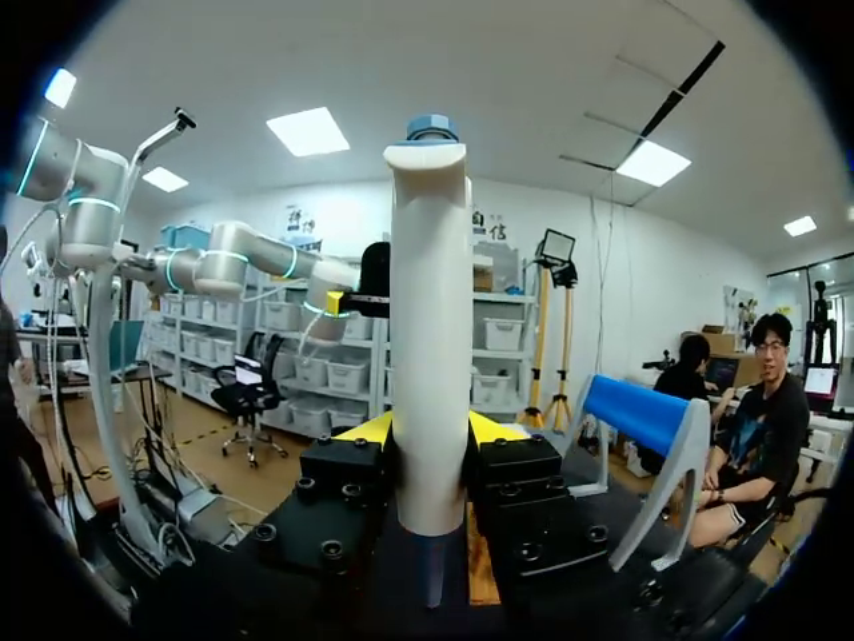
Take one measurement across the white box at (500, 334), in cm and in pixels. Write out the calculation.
True size ≈ 26.4 cm
Edges: (486, 334), (521, 336)
Size in pixels = sqrt((521 - 486)^2 + (336 - 334)^2) = 35 px
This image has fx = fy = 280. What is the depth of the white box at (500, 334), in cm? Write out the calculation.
Depth = focal length * true size / size in pixels = 280 * 26.4 / 35 = 211.2 cm
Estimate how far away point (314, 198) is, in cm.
279.6
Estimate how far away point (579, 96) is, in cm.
125.6
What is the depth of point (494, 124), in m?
1.777
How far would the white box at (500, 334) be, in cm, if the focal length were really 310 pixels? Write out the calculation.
Depth = focal length * true size / size in pixels = 310 * 26.4 / 35 = 233.8 cm
